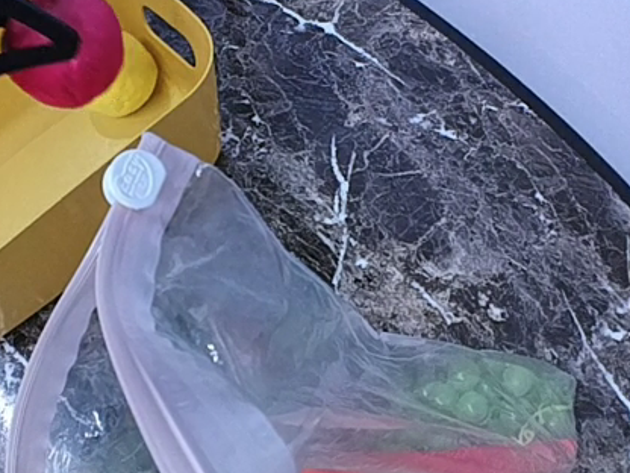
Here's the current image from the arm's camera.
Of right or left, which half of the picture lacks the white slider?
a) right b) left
a
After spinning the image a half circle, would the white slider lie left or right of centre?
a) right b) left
a
